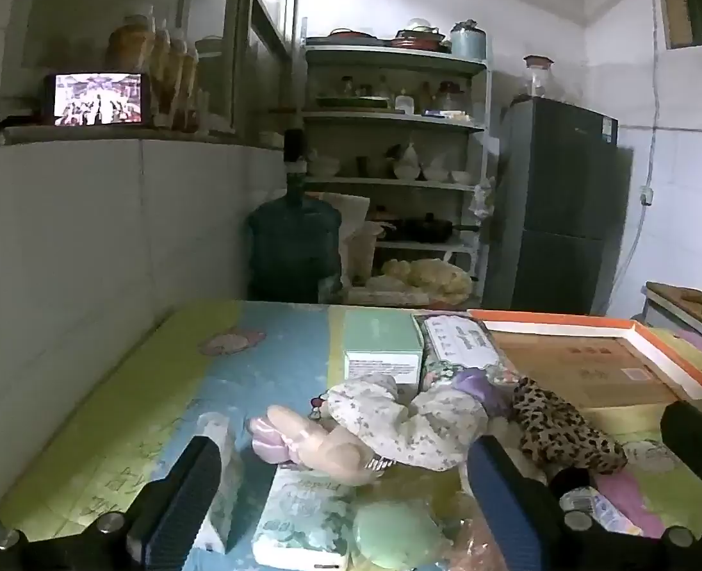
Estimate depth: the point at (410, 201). Approximately 88.9 inches.
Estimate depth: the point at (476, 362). Approximately 12.1 inches.
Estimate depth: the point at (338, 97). Approximately 74.3 inches.
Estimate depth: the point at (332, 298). Approximately 44.8 inches.
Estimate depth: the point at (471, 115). Approximately 81.9 inches.
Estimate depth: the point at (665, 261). Approximately 61.7 inches.
